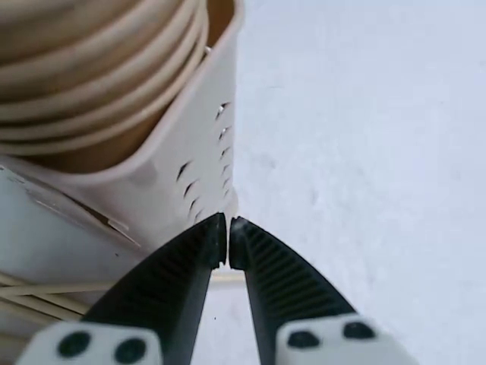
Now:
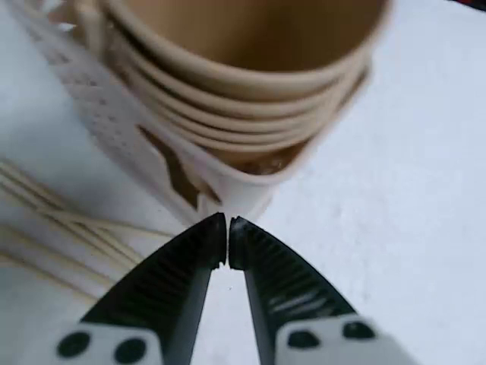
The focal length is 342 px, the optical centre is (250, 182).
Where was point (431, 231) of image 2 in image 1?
[420, 187]
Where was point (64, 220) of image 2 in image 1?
[12, 297]
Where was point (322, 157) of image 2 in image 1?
[278, 144]
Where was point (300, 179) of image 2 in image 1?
[261, 175]
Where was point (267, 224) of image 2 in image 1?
hidden
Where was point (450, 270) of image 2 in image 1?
[454, 222]
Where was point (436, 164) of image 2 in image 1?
[403, 115]
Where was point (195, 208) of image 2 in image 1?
[130, 240]
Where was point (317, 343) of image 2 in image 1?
on the gripper
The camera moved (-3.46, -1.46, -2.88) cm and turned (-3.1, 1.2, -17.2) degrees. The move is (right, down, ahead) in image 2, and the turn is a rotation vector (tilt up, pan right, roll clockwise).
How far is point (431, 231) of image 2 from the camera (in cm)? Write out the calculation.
In image 1: (420, 187)
Lens distortion: small
Corrected for the turn = (420, 187) rotated by (3.1, -1.2, 17.2) degrees = (405, 217)
Shift in x = 405 - 431 = -26 px
Pixels from centre = 405 - 250 = 155 px
Depth = (focal length · move right - pixels from centre · move ahead) / shift = (342 · (-3.46) - 155 · (-2.88)) / (-26) = (-1183.32 - (-446.4)) / (-26) = -736.92 / (-26) = 28.3 cm
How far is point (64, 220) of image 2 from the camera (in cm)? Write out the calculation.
In image 1: (12, 297)
Lens distortion: small
Corrected for the turn = (12, 297) rotated by (3.1, -1.2, 17.2) degrees = (-17, 202)
Shift in x = -17 - 64 = -81 px
Pixels from centre = -17 - 250 = -267 px
Depth = (focal length · move right - pixels from centre · move ahead) / shift = (342 · (-3.46) - (-267) · (-2.88)) / (-81) = (-1183.32 - 768.96) / (-81) = -1952.28 / (-81) = 24.1 cm
